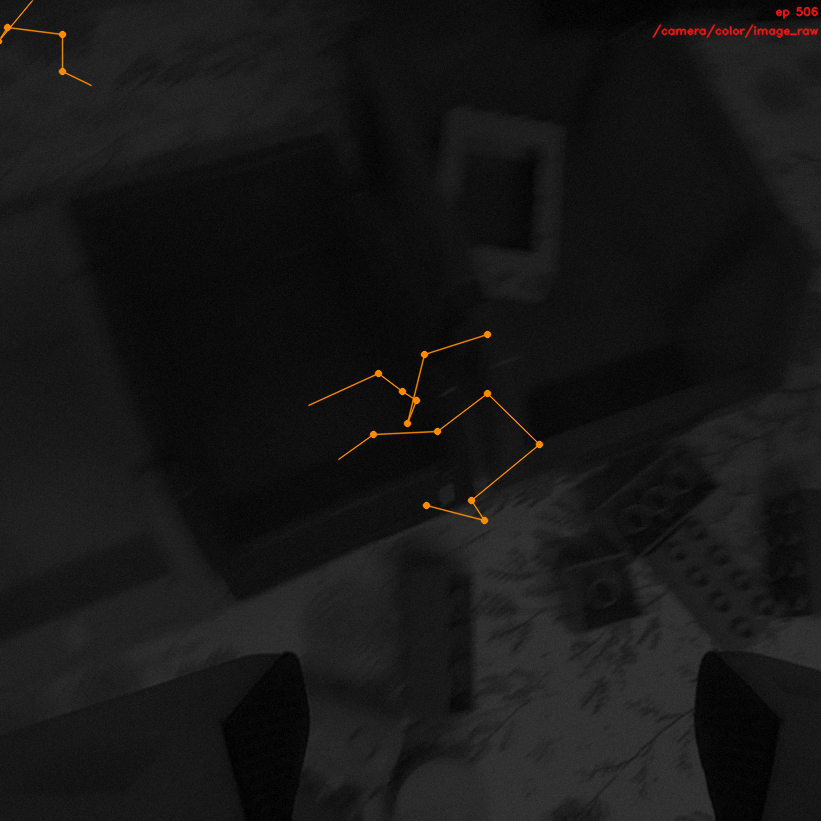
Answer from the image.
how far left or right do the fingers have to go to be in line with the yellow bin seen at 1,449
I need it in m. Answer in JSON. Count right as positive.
{"right_m": -0.234}
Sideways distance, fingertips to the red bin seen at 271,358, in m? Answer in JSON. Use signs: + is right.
{"right_m": -0.116}
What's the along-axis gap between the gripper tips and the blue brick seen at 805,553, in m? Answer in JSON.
{"answer_m": 0.214}
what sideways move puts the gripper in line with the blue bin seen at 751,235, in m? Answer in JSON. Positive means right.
{"right_m": 0.116}
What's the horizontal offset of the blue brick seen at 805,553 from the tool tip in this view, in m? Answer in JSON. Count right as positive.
{"right_m": 0.154}
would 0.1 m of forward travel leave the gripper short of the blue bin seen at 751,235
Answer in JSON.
{"answer": true}
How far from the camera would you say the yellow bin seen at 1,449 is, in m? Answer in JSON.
{"answer_m": 0.327}
